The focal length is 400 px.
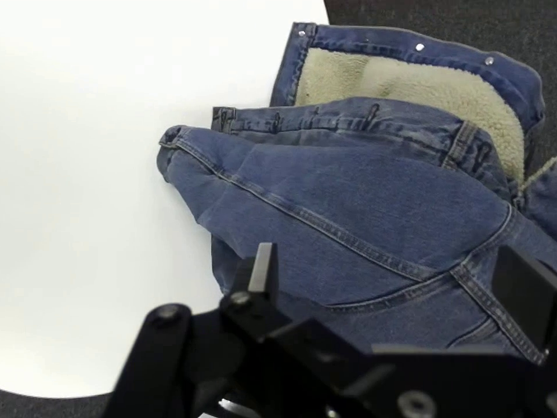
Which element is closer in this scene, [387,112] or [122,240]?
[387,112]

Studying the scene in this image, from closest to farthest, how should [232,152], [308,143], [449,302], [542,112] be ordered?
1. [449,302]
2. [542,112]
3. [308,143]
4. [232,152]

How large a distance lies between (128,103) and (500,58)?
2.111 ft

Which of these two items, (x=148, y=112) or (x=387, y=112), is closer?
(x=387, y=112)

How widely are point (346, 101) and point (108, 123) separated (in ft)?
1.70

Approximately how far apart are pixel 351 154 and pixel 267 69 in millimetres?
404

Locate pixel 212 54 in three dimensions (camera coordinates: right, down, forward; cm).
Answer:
(-12.3, -28.9, 75.2)

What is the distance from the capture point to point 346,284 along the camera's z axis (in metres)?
0.35

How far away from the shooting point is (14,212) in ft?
2.77

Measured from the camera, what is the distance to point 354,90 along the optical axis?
0.65 meters

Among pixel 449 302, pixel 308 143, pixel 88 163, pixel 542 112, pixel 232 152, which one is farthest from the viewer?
pixel 88 163

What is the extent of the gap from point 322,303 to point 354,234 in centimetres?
6.9

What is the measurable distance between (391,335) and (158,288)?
528mm

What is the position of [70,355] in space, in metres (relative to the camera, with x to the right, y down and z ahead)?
(-0.405, 0.287, 0.808)

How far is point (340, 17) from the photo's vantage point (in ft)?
4.78

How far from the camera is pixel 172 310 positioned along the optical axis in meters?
0.11

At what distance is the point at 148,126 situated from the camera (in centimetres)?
77.5

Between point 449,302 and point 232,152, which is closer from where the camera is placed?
point 449,302

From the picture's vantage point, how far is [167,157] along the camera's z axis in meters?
0.72

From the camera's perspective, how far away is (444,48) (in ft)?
1.61

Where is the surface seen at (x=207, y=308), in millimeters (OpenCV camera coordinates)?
(-127, 181, 731)

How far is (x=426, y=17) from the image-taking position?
1370 millimetres

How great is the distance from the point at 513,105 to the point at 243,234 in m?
0.32
